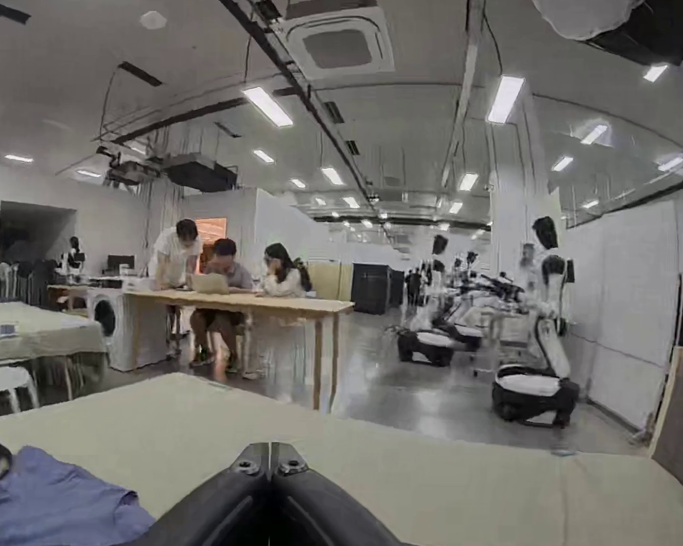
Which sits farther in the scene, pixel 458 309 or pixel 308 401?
pixel 458 309

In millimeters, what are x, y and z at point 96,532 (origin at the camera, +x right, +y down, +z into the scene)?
(-386, 430, 268)

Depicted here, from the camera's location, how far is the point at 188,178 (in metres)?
6.47

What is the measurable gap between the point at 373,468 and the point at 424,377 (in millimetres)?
2659

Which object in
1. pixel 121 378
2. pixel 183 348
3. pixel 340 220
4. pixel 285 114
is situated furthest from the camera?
pixel 340 220

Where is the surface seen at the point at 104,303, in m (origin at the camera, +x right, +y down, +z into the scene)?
(-2.081, 0.221, 2.180)

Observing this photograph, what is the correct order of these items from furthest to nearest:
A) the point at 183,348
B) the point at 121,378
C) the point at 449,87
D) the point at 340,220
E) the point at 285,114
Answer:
the point at 340,220, the point at 449,87, the point at 285,114, the point at 183,348, the point at 121,378

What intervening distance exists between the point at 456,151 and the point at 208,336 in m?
6.82

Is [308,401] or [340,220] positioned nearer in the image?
[308,401]

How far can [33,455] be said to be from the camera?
14.47 inches

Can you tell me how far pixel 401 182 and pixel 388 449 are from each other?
8.38m

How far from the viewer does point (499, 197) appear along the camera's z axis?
5441mm

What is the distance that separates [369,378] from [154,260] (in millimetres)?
2401

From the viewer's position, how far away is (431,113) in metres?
6.48

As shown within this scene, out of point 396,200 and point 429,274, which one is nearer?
point 429,274

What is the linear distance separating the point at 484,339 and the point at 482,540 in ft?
14.71

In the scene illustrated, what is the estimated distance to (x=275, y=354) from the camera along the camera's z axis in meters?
2.56

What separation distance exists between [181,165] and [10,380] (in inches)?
247.49

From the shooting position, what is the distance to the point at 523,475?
2.106 feet

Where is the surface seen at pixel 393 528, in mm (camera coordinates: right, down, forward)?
(130, 475, 455)

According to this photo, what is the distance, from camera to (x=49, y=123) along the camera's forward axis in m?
4.32

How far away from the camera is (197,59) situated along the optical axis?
4.21 metres

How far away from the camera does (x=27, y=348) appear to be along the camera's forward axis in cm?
101.8
